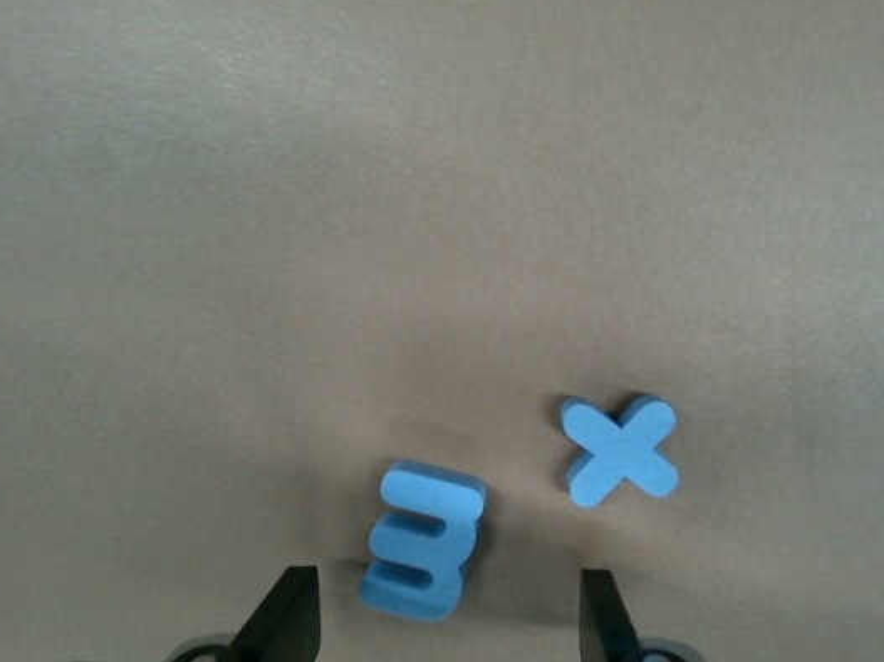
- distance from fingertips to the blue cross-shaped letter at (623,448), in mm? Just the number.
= 65
